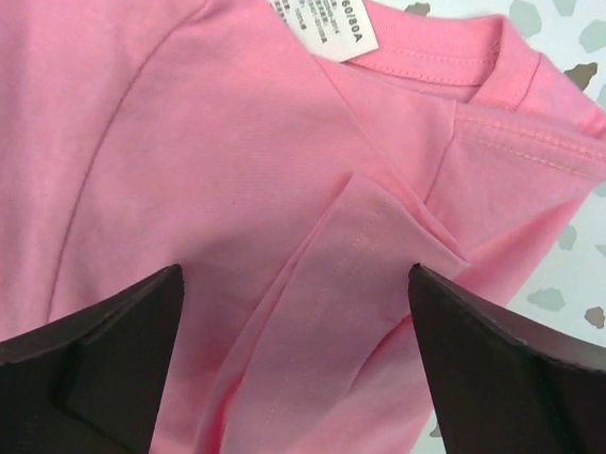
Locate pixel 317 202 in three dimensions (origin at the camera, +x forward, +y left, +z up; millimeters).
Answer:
(159, -6, 9)

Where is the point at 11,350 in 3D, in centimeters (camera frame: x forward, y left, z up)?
(7.3, 5.2, -2.2)

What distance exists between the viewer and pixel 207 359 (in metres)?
0.161

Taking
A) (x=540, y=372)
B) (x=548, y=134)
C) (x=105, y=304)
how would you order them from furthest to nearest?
(x=548, y=134) → (x=105, y=304) → (x=540, y=372)

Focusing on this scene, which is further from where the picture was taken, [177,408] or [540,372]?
[177,408]

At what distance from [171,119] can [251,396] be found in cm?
10.8

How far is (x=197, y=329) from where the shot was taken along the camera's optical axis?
0.159 m

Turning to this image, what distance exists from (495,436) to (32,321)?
157 millimetres

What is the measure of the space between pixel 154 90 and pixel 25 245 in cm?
7.4

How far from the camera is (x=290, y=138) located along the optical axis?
15.7cm

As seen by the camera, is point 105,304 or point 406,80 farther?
point 406,80

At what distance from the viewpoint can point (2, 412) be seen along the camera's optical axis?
0.061 meters

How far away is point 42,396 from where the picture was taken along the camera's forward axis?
0.229 feet

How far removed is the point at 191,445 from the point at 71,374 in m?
0.104

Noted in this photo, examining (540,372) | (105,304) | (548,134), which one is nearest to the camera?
(540,372)

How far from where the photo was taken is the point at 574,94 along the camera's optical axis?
0.165 metres

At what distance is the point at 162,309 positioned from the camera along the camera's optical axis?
13.0cm

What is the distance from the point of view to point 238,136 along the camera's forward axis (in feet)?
0.508

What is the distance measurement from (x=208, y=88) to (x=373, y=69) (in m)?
0.062

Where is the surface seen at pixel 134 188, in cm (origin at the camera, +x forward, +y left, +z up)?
(15.3, 6.2, 1.4)

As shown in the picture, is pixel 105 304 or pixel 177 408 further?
pixel 177 408

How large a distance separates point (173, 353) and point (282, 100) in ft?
0.340

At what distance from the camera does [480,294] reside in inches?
6.42
